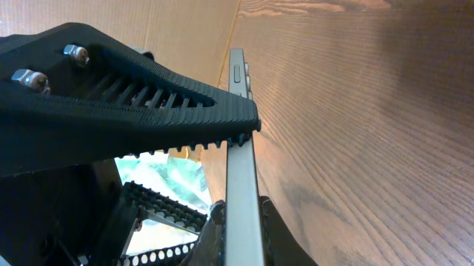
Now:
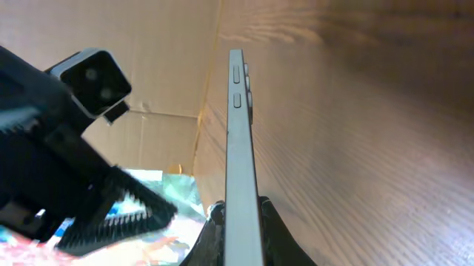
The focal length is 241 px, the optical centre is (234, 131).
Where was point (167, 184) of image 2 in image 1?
[172, 168]
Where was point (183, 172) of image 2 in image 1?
[189, 157]
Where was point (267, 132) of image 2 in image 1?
[299, 116]
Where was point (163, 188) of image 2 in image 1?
[167, 171]
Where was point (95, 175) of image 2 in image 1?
moved
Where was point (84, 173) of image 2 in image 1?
moved
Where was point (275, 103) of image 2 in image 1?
[311, 83]
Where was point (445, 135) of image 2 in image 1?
out of view
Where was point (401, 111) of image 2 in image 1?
out of view
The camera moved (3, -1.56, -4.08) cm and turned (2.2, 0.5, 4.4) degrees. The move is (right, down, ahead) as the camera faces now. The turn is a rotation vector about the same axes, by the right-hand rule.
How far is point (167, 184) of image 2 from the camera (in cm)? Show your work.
Match in image 1: (172, 168)
Lens distortion: small
With the camera's turn undone = (172, 168) rotated by (-2.2, -0.5, -4.4) degrees = (173, 182)
Parallax in x = 173 - 167 = 6 px, too small to triangulate
Depth: about 85.7 cm
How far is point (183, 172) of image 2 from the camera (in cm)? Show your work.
Match in image 1: (189, 157)
Lens distortion: small
With the camera's turn undone = (189, 157) rotated by (-2.2, -0.5, -4.4) degrees = (189, 170)
Parallax in x = 189 - 183 = 6 px, too small to triangulate
Depth: about 84.4 cm
